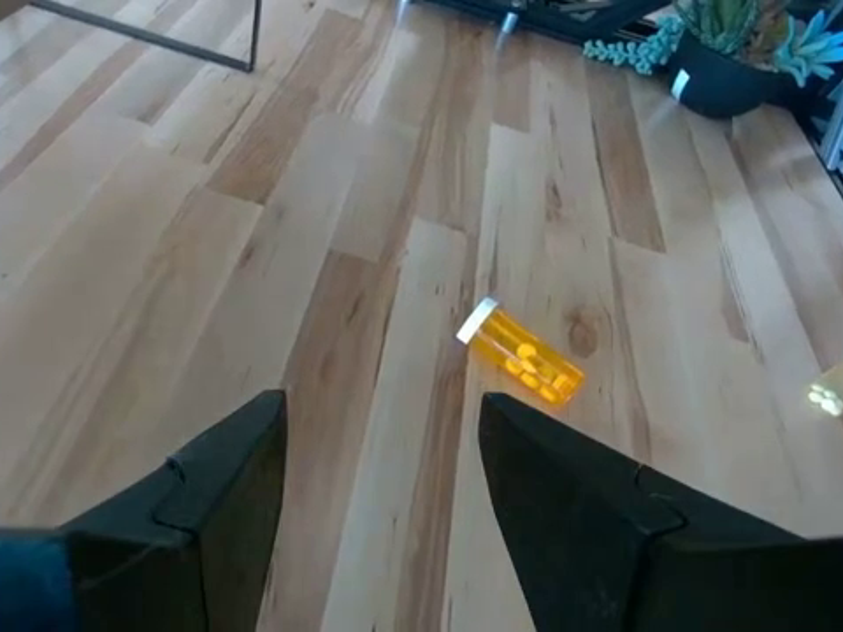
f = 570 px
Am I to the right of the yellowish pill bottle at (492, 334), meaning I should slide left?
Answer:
No.
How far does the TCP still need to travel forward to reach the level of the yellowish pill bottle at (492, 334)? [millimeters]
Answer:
181 millimeters.
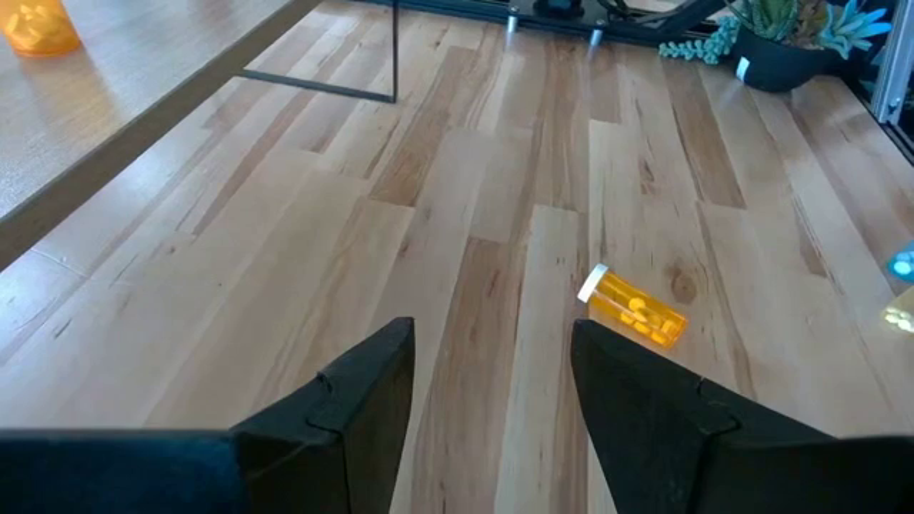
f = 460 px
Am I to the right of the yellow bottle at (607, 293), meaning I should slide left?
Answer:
No.
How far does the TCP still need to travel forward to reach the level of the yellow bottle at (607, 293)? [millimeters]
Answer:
176 millimeters.
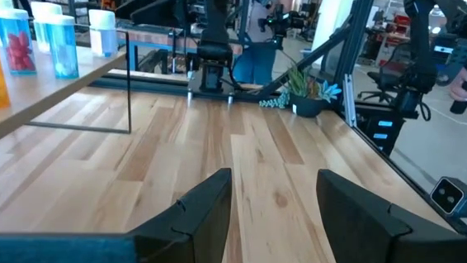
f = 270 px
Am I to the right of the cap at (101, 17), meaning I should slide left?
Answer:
Yes.
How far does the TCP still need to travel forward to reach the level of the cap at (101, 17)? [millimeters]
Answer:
309 millimeters.
